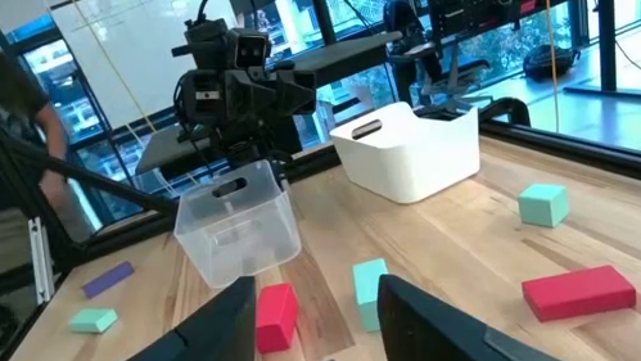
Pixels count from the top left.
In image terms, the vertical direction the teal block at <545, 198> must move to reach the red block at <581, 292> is down.
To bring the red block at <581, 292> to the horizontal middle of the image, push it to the left.
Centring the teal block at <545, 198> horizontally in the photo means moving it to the left.
